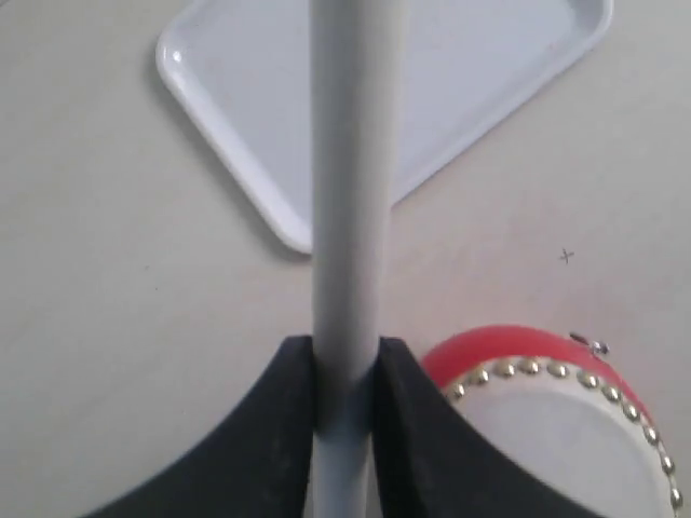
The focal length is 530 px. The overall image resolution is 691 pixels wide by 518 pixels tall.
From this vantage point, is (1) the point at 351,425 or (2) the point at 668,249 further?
(2) the point at 668,249

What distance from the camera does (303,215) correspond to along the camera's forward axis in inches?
14.14

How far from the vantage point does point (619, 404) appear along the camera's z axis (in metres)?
0.234

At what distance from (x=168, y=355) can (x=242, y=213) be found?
110 mm

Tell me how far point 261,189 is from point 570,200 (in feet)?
0.656

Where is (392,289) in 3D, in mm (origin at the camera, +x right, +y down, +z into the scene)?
(32, 36, 347)

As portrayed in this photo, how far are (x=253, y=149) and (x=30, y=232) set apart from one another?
17.4cm

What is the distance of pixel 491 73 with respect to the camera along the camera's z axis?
0.349 metres

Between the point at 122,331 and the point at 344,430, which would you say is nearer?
the point at 344,430

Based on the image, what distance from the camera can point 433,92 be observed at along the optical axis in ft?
1.160

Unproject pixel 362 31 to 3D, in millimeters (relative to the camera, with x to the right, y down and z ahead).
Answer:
(3, -31, 82)

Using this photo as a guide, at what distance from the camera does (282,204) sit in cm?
36.0

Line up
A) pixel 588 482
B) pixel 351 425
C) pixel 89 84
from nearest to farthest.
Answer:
pixel 351 425, pixel 588 482, pixel 89 84

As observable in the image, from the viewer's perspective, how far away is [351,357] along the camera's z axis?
103mm

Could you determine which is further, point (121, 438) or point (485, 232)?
point (121, 438)

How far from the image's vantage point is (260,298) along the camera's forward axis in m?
0.360

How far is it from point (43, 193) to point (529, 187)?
1.113 feet

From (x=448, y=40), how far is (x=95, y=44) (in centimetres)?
25.5

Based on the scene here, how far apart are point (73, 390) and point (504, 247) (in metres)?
0.309

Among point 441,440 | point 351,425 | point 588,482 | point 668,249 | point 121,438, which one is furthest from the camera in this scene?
point 121,438

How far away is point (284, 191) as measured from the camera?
0.363 m

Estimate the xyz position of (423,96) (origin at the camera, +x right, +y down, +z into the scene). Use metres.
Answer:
(0.053, -0.092, 0.354)

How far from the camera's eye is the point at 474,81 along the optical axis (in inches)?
13.78
